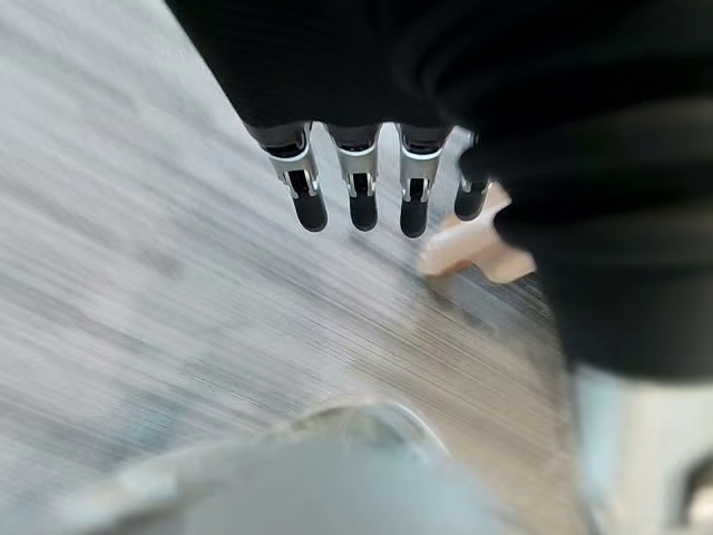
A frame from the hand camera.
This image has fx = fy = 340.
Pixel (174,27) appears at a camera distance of 46.1 centimeters.
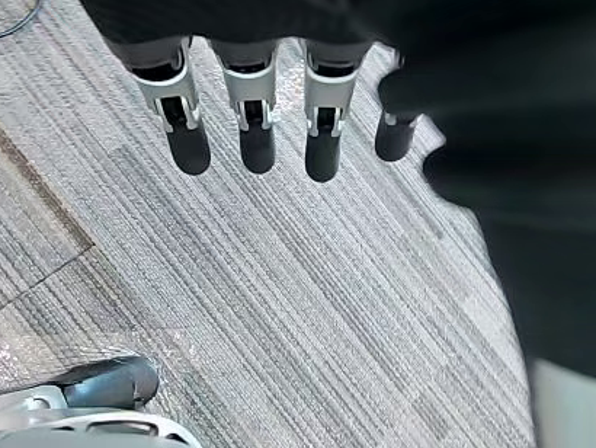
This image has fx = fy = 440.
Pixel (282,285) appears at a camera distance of 57.9 centimeters.
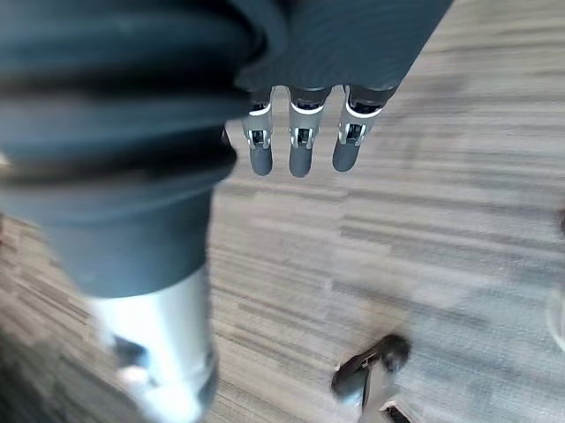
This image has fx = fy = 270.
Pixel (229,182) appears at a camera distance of 74.4 centimeters.
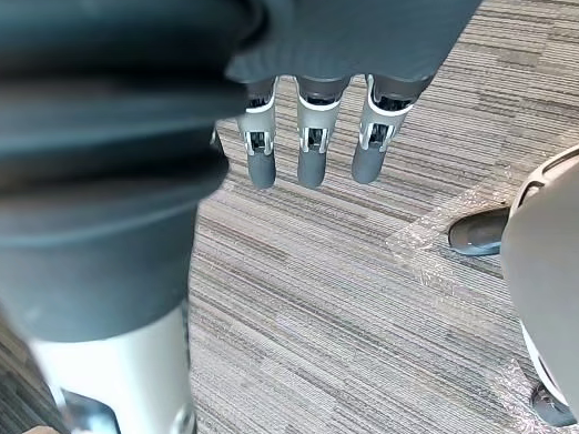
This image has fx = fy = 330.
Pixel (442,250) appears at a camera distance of 54.1 centimeters.
